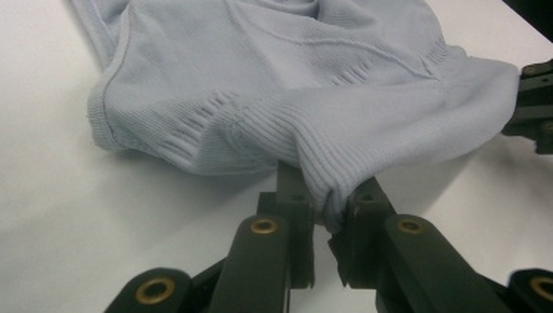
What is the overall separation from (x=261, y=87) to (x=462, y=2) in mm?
369

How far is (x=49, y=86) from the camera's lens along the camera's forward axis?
0.554 feet

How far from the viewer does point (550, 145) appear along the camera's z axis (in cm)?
19.7

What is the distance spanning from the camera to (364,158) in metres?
0.09

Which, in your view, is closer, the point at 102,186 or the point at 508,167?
the point at 102,186

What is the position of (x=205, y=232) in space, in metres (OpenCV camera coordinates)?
(-0.034, 0.037, 0.157)

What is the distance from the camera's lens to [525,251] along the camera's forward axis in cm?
22.0

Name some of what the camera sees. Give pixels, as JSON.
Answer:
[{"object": "fabric", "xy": [285, 90]}]

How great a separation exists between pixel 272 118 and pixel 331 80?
9.7cm

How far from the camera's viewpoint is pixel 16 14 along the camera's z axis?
0.18 meters

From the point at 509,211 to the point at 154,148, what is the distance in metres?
0.25

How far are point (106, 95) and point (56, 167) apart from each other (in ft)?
0.16

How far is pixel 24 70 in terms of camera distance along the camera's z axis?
0.554ft

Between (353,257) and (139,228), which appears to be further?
(139,228)

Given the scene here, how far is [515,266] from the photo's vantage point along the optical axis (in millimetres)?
210

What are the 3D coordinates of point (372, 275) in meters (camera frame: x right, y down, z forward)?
(0.024, 0.030, 0.080)

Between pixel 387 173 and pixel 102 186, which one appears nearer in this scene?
pixel 102 186

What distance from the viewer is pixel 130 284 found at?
59 mm
